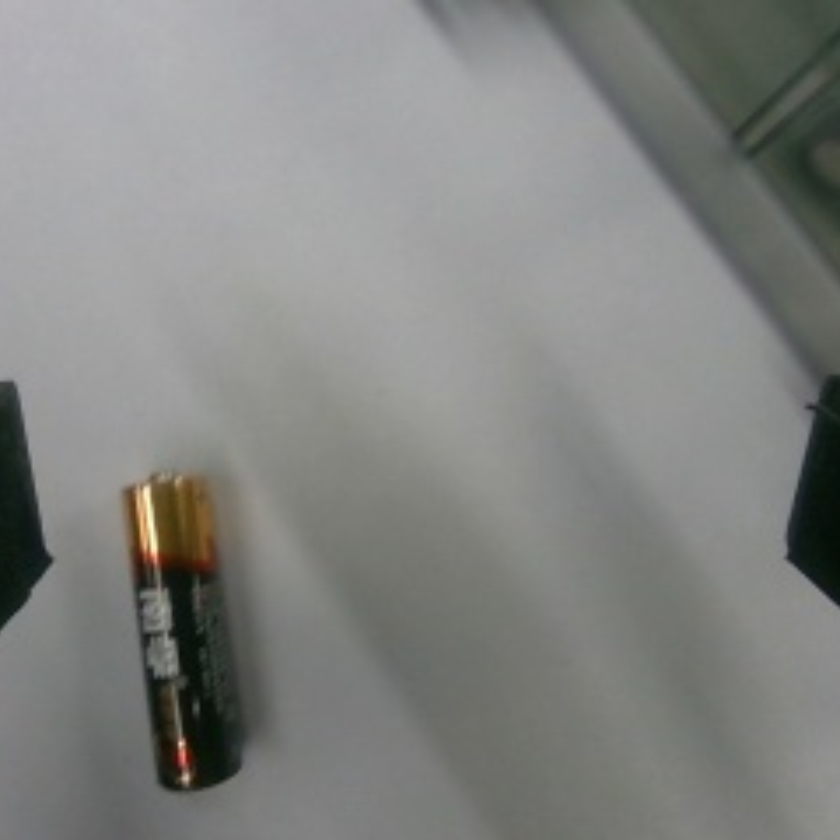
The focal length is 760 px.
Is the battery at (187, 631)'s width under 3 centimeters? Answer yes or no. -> Yes
